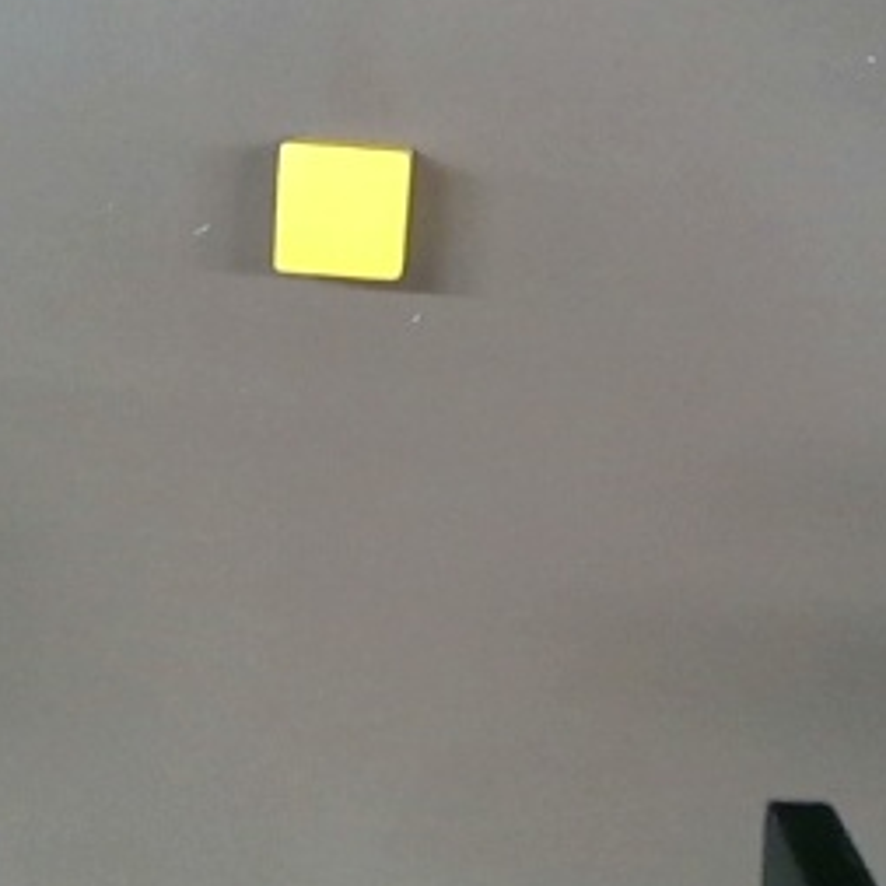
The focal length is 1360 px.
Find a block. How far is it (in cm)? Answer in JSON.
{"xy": [344, 194], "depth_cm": 51.8}
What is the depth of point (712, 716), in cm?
60.3
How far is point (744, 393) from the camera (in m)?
0.575
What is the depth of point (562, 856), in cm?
61.7
